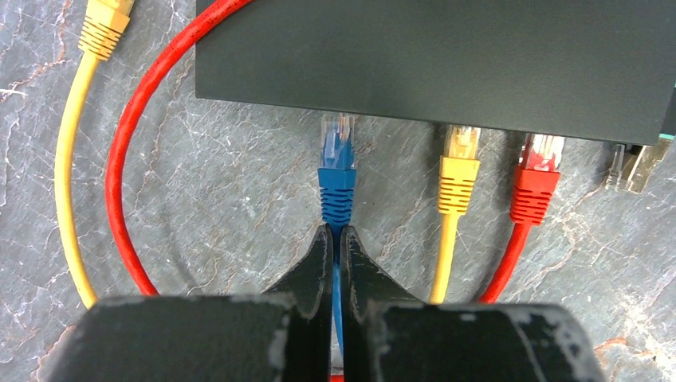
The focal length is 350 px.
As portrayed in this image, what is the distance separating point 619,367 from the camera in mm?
150

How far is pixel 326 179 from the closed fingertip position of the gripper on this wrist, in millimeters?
28

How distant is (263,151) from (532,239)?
123mm

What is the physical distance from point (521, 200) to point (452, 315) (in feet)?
0.37

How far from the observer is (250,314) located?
0.03 metres

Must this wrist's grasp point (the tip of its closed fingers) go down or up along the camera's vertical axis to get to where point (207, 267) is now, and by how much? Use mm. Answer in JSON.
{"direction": "down", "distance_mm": 20}

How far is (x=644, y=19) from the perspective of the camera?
100 millimetres

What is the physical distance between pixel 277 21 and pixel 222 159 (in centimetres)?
7.1

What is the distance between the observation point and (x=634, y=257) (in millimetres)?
139

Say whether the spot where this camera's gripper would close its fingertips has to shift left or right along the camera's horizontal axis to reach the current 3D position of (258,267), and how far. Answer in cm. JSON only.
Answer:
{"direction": "left", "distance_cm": 4.0}

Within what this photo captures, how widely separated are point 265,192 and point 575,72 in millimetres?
127

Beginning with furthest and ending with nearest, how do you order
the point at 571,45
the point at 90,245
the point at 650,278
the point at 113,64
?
1. the point at 90,245
2. the point at 113,64
3. the point at 650,278
4. the point at 571,45

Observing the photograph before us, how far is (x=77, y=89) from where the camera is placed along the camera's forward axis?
150mm

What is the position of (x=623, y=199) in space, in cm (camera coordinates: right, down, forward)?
(11.1, 0.3, 13.6)

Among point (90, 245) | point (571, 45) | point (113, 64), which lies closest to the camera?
point (571, 45)

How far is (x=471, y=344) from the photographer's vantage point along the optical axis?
31 millimetres

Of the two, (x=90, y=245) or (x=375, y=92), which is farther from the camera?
(x=90, y=245)

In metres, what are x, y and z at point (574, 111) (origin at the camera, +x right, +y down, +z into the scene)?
(0.073, -0.026, 0.109)

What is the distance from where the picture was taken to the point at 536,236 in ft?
0.47

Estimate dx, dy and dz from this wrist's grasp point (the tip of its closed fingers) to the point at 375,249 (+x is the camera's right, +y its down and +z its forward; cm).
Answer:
(1.6, 0.8, 0.8)

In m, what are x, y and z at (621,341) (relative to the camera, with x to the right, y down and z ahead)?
(0.120, 0.064, 0.147)

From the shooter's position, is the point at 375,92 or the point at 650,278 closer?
the point at 375,92

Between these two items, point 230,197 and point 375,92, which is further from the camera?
point 230,197

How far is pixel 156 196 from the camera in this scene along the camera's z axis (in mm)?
172

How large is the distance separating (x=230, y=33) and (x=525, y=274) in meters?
0.15

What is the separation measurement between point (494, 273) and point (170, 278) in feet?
0.52

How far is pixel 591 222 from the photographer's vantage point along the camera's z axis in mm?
139
